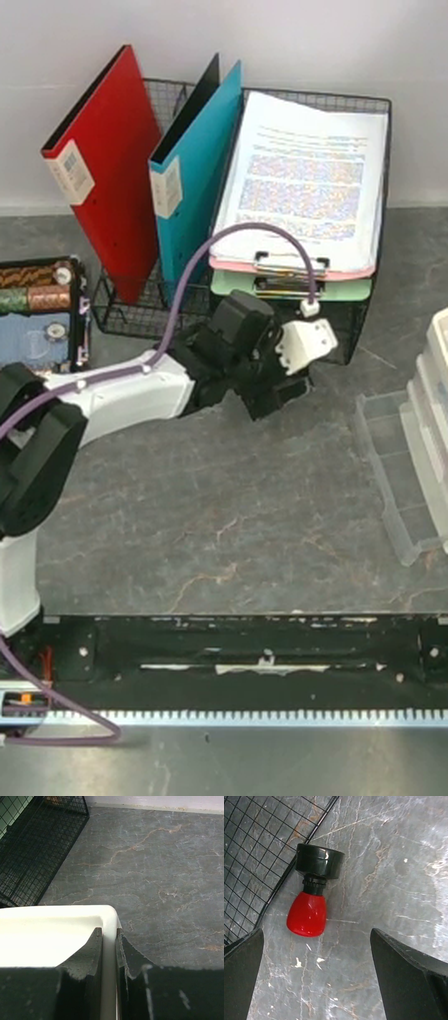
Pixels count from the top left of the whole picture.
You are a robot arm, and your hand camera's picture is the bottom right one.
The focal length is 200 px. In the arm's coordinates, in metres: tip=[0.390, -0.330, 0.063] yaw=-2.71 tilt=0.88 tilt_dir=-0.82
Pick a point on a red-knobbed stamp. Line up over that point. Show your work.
Red-knobbed stamp: pixel (307, 913)
Spot straight below the gripper: (335, 924)
Error right in the picture ≈ -0.016 m
Error up in the picture ≈ 0.013 m
Picture right, in the arm's axes = (cos(yaw), sin(yaw)) = (cos(-2.71), sin(-2.71)) = (-0.908, -0.418)
Picture up, in the arm's axes = (-sin(yaw), cos(yaw)) = (0.418, -0.908)
Move = error right · picture right + error up · picture up = -0.016 · (-0.908, -0.418) + 0.013 · (0.418, -0.908) = (0.020, -0.005) m
Target = tip + move = (0.390, -0.330) + (0.020, -0.005) = (0.410, -0.335) m
Distance to move = √(0.020² + (-0.005)²) = 0.021 m
Lined up before moving (within 0.02 m)? 0.021 ≥ 0.02, so no
